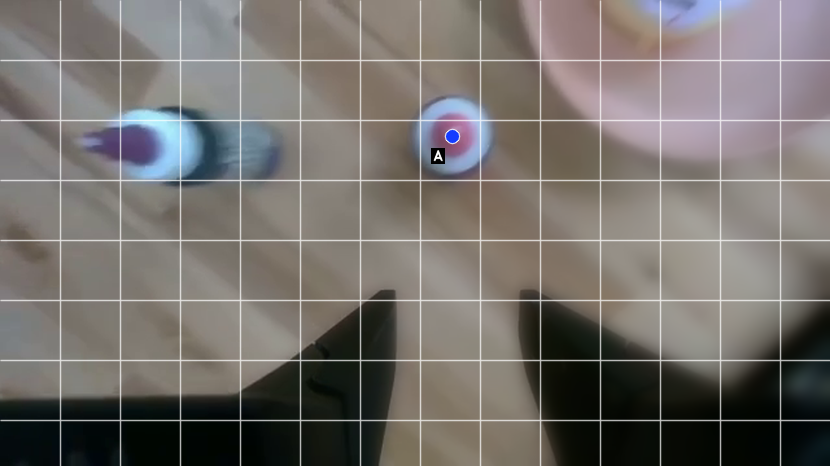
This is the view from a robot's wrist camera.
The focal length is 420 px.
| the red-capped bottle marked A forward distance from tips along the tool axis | 5.2 centimetres. |
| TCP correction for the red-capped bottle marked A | Left: 0.0 centimetres; up: 3.6 centimetres. |
